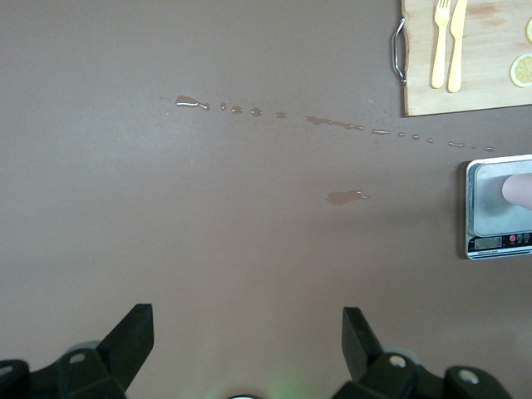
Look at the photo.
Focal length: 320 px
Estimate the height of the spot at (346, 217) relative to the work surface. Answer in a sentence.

Its height is 0.0 inches.

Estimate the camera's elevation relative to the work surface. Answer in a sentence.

The camera is at 24.7 inches.

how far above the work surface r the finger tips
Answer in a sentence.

I'd estimate 18.7 inches.

